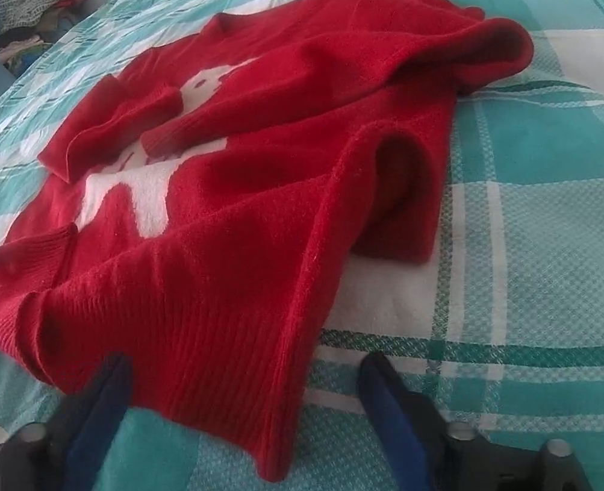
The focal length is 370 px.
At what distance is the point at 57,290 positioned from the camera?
0.500 feet

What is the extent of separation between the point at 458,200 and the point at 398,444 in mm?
105

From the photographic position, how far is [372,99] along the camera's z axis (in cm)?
19.0

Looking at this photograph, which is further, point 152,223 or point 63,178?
point 63,178

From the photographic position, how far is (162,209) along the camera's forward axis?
0.594 ft

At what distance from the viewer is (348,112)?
0.193 meters

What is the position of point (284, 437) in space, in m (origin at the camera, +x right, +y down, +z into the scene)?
(-0.004, 0.057, 0.101)

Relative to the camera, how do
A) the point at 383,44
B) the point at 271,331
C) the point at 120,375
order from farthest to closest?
the point at 383,44 → the point at 271,331 → the point at 120,375

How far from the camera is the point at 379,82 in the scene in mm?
188

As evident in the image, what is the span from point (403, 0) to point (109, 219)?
0.242m

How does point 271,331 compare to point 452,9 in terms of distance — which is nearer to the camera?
point 271,331

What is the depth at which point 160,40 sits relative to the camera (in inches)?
17.29

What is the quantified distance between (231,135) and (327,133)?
6.6 cm

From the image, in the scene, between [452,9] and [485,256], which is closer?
[485,256]

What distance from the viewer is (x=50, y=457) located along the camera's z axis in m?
0.055

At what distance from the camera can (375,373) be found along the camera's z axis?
101 millimetres

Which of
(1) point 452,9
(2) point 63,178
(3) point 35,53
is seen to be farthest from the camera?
(3) point 35,53

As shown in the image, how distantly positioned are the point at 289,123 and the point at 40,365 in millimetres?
183

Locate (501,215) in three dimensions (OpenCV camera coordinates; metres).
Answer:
(0.083, -0.013, 0.137)

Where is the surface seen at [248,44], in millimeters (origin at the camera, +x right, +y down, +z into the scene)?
(-44, -190, 312)

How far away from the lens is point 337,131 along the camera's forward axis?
188mm

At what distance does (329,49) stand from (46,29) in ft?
7.815

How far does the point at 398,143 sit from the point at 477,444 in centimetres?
9.6
